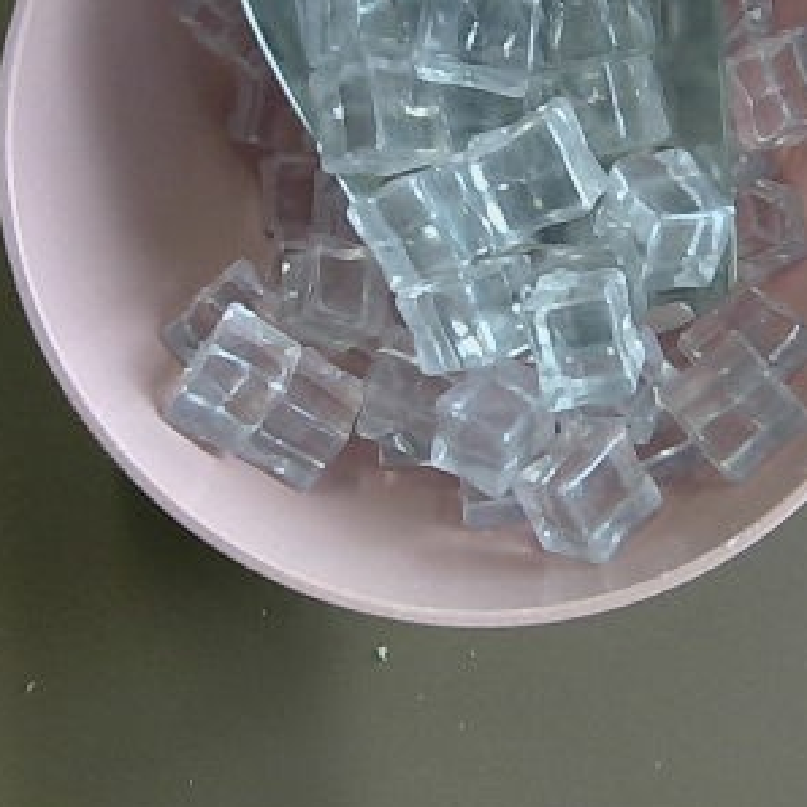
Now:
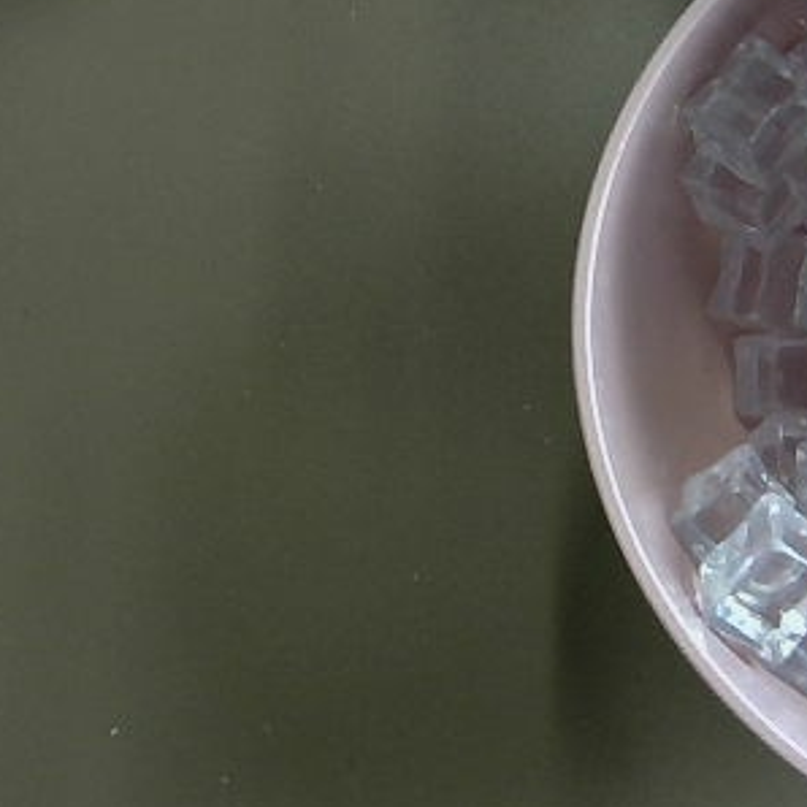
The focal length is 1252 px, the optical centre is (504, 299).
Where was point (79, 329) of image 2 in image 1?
out of view
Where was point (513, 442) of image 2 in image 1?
hidden
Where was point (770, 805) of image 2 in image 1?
hidden
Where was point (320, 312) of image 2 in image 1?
out of view
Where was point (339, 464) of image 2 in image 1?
out of view
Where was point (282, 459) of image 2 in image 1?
out of view
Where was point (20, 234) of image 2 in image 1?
out of view
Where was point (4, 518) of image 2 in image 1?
out of view
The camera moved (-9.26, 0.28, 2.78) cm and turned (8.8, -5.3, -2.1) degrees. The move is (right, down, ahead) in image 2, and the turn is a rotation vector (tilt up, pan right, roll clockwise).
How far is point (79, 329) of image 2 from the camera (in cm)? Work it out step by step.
Same point in image 1: out of view, so can't triangulate
Depth ~ 34.7 cm
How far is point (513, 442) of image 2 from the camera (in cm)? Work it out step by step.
Same point in image 1: hidden, so can't triangulate
Depth ~ 33.5 cm
